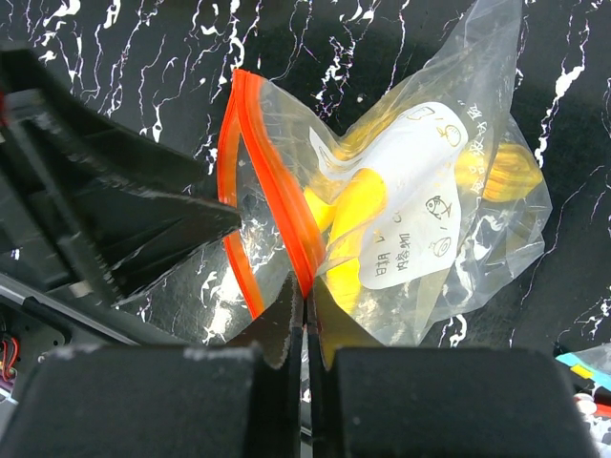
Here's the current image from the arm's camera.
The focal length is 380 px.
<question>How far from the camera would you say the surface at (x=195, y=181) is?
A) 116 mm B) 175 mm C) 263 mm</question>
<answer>C</answer>
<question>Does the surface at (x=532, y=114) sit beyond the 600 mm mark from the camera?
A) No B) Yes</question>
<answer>A</answer>
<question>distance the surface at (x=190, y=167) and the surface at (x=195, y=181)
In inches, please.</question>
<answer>0.5 in</answer>
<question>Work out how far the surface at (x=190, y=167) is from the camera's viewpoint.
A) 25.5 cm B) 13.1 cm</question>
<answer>A</answer>
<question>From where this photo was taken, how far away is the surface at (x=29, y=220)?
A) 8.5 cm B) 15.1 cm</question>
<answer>B</answer>
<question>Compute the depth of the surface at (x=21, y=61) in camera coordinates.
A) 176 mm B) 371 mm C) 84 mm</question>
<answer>A</answer>
